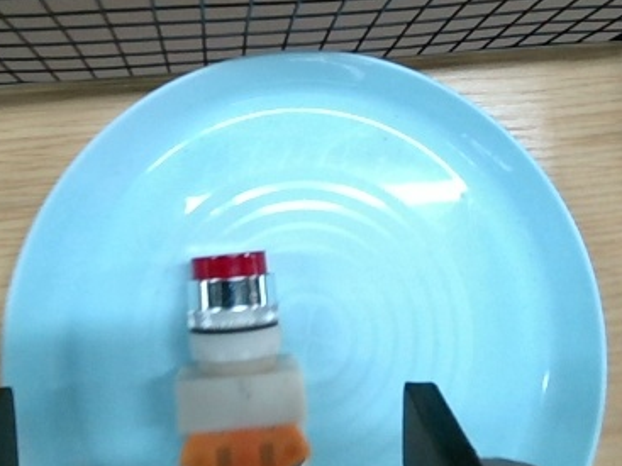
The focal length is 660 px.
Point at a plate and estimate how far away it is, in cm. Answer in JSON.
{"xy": [427, 258], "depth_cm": 23.8}
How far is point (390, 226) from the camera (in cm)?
23.9
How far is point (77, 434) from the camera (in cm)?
21.3
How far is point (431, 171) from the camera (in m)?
0.238
